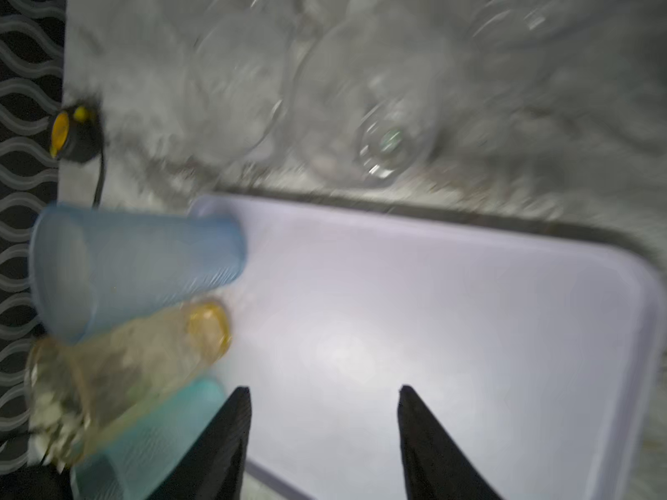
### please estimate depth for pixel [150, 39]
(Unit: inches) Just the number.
12.6

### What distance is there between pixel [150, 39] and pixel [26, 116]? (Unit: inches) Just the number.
11.4

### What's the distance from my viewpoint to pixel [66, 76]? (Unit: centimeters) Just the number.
39.0

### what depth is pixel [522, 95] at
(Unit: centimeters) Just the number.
19.1

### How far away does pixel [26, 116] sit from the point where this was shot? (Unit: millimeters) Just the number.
423

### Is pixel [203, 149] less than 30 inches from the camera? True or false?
True

